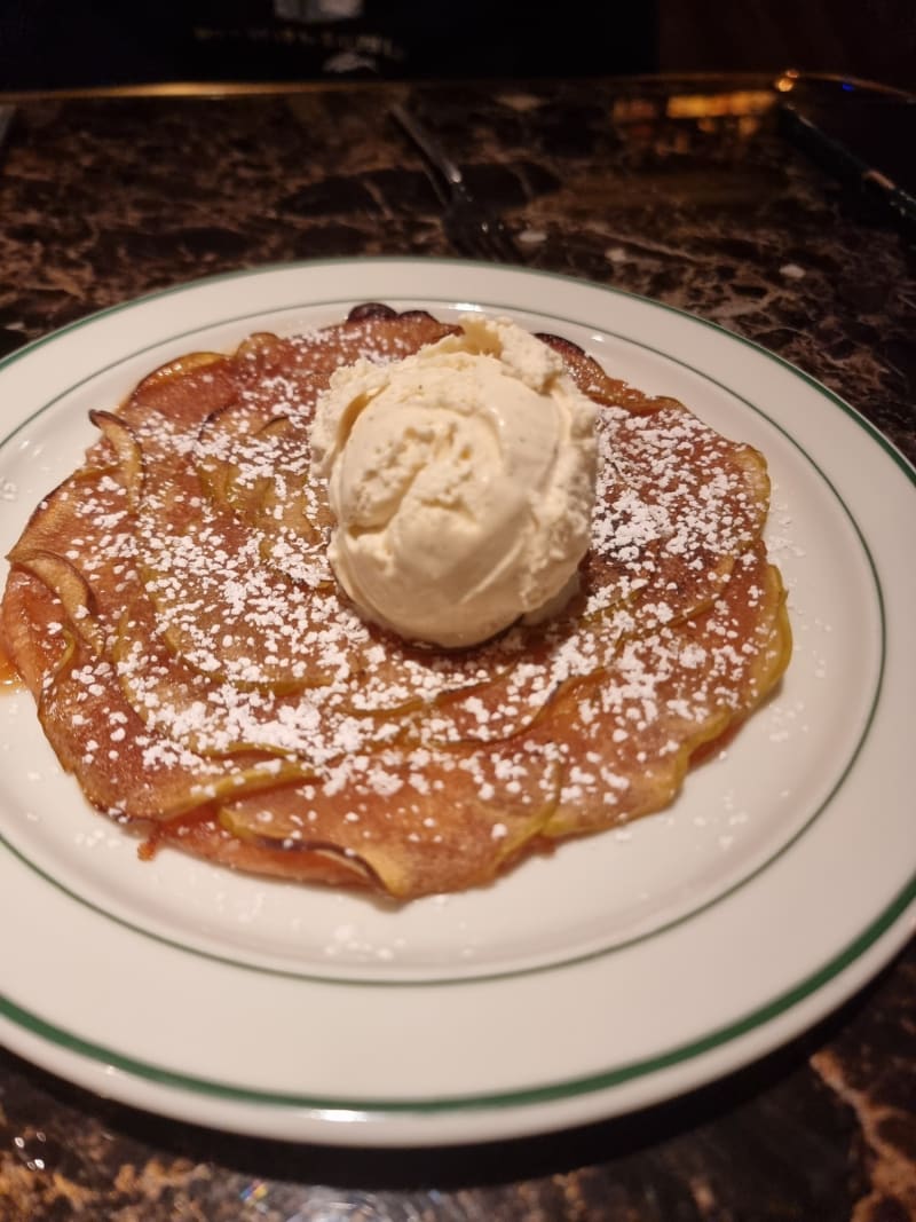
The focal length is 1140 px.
Measure the width of the scoop of vanilla ice cream from the image. 5.9 centimeters
The scoop of vanilla ice cream and the fork: which one is nearer to the camera? the scoop of vanilla ice cream
Not the pixel distance, the real one: how far is the scoop of vanilla ice cream at [458, 482] from the fork at [460, 202]? 19.2 centimeters
